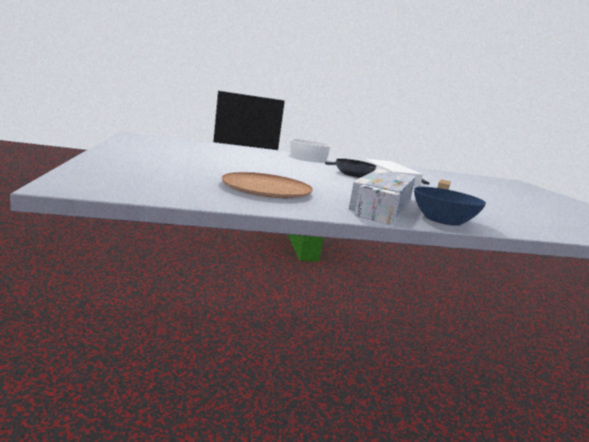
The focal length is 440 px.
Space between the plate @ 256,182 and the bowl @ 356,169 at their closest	27 cm
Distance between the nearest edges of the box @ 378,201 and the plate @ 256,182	11 cm
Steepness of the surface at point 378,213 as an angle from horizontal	90 deg
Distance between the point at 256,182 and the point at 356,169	37 cm
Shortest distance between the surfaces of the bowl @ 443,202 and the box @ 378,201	8 cm
